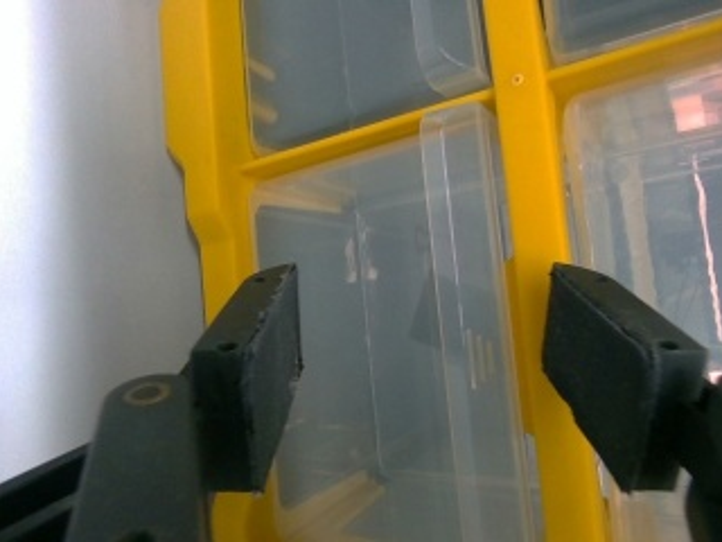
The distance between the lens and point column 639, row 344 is 6.7 centimetres.
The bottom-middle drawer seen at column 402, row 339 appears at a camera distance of 13.3 centimetres.
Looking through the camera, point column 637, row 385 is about 6.7 centimetres away.
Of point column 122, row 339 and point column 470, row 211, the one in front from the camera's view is point column 470, row 211.
